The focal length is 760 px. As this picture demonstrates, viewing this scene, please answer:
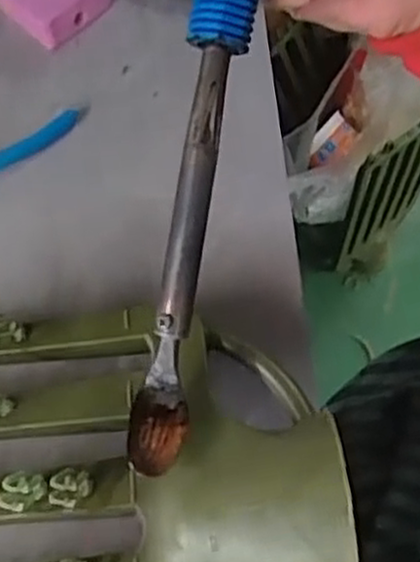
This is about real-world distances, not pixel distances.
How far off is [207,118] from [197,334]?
0.10 metres

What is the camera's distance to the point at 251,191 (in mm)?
427

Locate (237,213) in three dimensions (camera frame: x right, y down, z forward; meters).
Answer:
(0.015, -0.037, 0.420)

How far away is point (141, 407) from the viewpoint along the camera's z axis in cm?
32.3

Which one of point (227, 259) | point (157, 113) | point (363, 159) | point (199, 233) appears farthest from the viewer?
point (363, 159)

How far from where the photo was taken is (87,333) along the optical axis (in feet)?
1.19

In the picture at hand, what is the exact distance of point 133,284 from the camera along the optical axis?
42.6 cm

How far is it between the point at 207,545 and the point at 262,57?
9.31 inches

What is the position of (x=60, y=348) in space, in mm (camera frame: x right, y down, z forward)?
(-71, 32, 367)

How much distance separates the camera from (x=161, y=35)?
476mm

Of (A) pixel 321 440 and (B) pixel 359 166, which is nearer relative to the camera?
(A) pixel 321 440

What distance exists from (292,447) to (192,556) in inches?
2.30

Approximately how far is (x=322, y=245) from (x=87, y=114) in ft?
2.67

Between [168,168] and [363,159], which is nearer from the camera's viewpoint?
[168,168]

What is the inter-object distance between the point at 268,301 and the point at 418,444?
0.12 m

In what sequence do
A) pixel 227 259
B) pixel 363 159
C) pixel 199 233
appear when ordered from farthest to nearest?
pixel 363 159 > pixel 227 259 > pixel 199 233

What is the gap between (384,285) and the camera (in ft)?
4.00

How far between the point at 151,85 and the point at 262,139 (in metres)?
0.09

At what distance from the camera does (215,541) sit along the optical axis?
12.08 inches

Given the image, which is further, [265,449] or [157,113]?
[157,113]

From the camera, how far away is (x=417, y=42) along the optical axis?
1.100 feet

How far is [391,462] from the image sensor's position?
455 millimetres

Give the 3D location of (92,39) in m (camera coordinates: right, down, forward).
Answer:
(-0.075, -0.154, 0.479)
